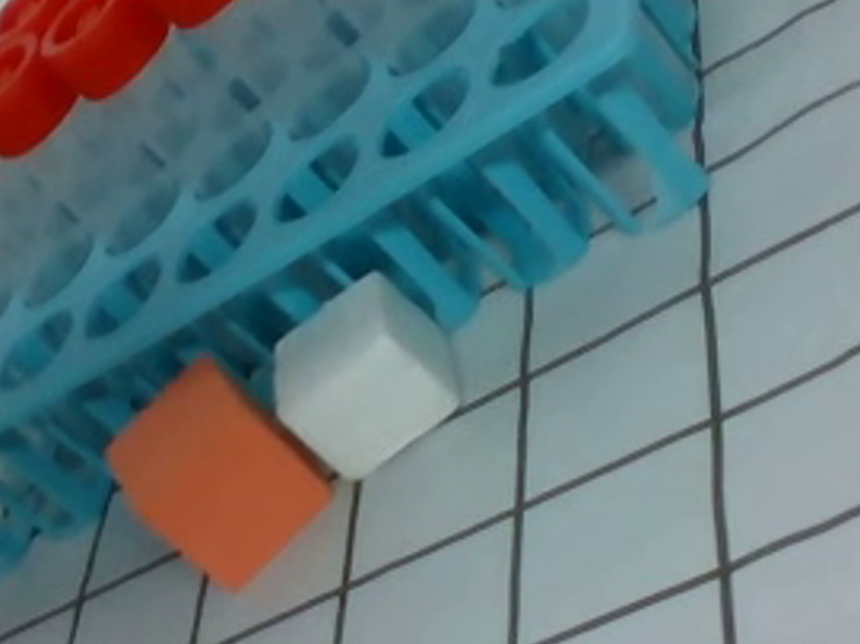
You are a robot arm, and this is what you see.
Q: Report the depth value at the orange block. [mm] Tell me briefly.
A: Looks like 432 mm.
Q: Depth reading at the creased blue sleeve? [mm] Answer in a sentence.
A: This photo doesn't show any creased blue sleeve.
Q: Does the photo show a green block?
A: No.
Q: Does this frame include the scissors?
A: No.
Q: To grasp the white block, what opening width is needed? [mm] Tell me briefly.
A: The white block: about 43 mm.
